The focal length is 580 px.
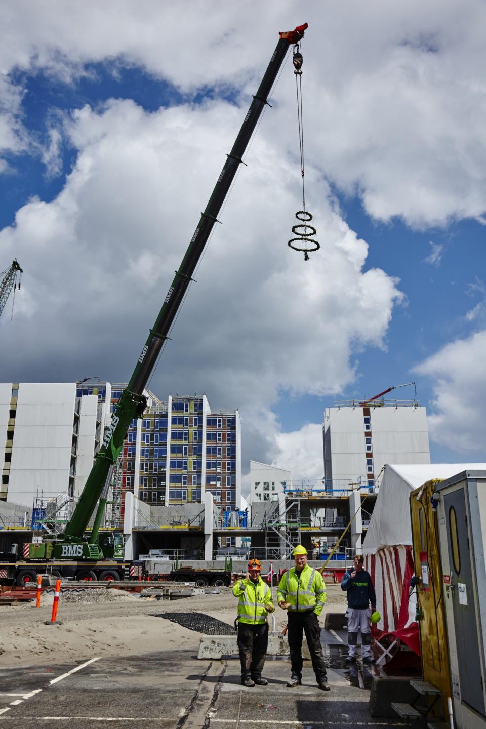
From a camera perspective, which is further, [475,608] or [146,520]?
[146,520]

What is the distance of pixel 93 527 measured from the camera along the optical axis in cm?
3181

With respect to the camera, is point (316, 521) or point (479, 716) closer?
point (479, 716)

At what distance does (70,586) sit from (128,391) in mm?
10279

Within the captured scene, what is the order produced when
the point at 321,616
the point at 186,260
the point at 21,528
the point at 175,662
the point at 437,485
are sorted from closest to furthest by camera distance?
the point at 437,485 → the point at 175,662 → the point at 321,616 → the point at 186,260 → the point at 21,528

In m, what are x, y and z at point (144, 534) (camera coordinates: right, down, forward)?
(-11.02, 19.06, 65.25)

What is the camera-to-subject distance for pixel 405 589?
32.6ft

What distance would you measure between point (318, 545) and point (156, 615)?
43.7 meters

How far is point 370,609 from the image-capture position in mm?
10195

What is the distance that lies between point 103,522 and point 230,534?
21.3m

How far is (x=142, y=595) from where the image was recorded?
27219 millimetres

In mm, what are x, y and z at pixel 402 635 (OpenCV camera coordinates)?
(2232, 3792, 8172)

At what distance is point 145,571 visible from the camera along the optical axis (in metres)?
35.9

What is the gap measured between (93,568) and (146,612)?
12.9 m

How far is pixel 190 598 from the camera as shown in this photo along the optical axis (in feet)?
86.0

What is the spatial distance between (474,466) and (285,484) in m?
54.3

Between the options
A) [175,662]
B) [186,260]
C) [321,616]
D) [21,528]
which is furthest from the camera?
[21,528]

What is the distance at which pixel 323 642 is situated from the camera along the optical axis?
12.1 metres

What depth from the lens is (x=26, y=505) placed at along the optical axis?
248 ft

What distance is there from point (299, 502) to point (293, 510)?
1.78 m

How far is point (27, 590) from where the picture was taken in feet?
88.0

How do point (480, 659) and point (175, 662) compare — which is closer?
point (480, 659)

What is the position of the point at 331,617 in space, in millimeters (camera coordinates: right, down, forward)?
(2170, 6211, 14320)
